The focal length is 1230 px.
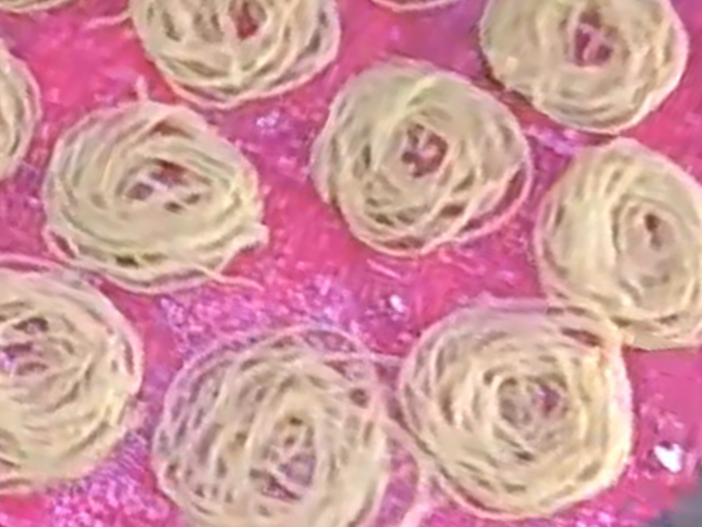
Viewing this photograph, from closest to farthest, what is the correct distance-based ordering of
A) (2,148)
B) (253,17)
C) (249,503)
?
1. (249,503)
2. (2,148)
3. (253,17)

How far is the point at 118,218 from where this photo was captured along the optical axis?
39.3 cm

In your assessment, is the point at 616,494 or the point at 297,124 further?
the point at 297,124

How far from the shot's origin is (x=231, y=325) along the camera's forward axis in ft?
1.25

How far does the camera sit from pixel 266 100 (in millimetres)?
427

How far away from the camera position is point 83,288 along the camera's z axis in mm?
371

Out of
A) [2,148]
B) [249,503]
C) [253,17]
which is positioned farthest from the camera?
[253,17]

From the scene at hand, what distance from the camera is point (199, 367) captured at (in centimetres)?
37.5

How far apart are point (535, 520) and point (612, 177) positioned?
12.6 cm

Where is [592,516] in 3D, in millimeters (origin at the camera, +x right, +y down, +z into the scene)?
(70, 75, 379)

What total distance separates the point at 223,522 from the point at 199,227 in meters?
0.10

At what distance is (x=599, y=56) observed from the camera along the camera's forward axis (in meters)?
0.46

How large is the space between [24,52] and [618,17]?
0.21m

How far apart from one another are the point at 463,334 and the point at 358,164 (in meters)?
0.07

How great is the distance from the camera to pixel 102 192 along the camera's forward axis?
39.7cm

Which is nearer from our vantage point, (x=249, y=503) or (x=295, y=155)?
(x=249, y=503)

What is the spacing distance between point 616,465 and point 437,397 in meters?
0.06

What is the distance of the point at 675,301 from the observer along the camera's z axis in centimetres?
42.6

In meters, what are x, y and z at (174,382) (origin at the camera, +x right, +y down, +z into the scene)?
(-0.054, 0.036, 0.372)

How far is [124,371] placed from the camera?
0.37m

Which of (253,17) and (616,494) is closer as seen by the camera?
(616,494)

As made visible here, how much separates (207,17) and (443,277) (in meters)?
0.13

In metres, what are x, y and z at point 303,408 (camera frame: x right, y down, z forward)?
(-0.015, 0.044, 0.373)
